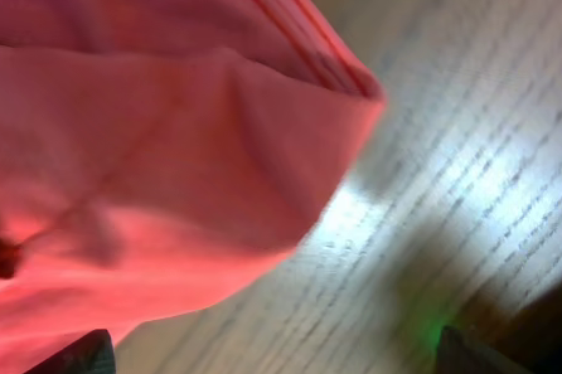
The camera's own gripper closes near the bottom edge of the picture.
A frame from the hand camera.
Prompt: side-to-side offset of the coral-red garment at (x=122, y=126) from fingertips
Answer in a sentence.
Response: Measured sideways from the fingers, the position of the coral-red garment is 4.3 centimeters to the left.

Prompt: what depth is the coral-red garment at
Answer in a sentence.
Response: The image puts the coral-red garment at a depth of 11.8 centimeters.

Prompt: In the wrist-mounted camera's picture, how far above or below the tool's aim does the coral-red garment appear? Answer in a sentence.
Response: On the wrist cam picture, the coral-red garment is away from where the fingers aim, vertically, by 4.5 centimeters up.

